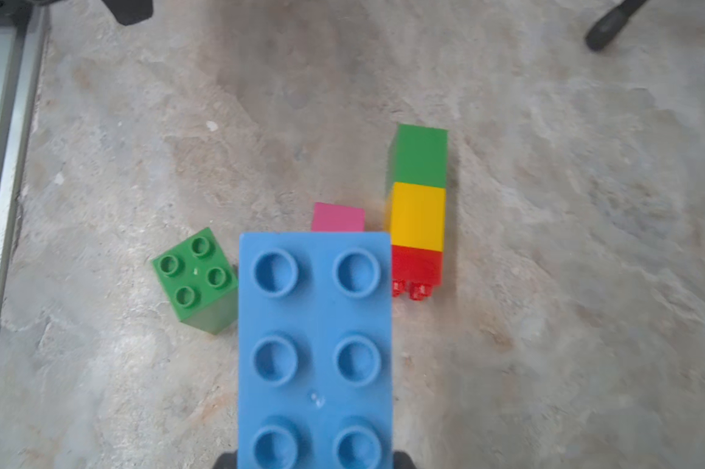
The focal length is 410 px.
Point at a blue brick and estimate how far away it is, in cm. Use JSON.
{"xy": [312, 280], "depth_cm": 8.7}
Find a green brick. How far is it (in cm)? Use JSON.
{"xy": [418, 158], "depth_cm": 26.4}
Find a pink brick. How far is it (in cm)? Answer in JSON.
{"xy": [333, 217], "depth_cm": 25.5}
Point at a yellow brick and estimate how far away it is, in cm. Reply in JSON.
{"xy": [413, 219], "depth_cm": 25.4}
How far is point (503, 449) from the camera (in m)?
0.25
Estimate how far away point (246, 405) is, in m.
0.09
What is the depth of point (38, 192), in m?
0.29
